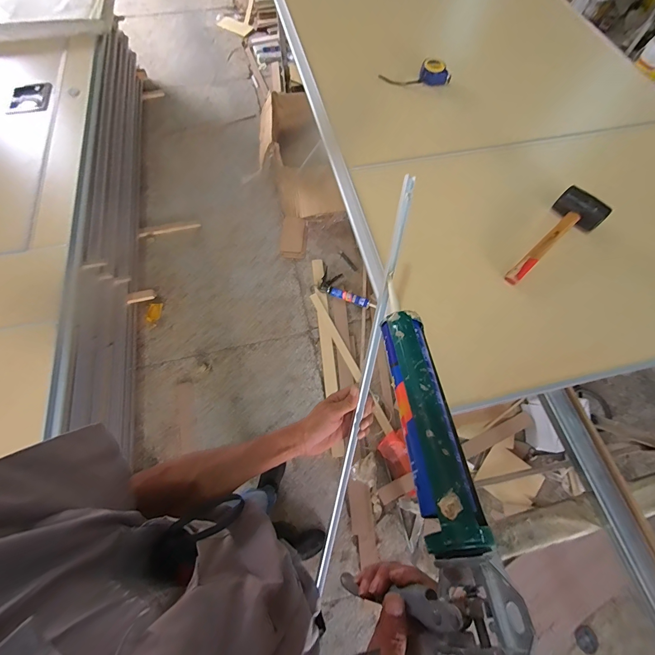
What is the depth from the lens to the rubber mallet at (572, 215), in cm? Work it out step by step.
Opposite edges: (593, 196), (507, 283)
Real size parallel to the image plane ~ 27.9 cm
Size in the image = sqrt((593 - 507)**2 + (283 - 196)**2) = 122 px
Focal length ~ 320 px
Depth = focal length * real size / size in the image = 320 * 27.9 / 122 = 73.2 cm
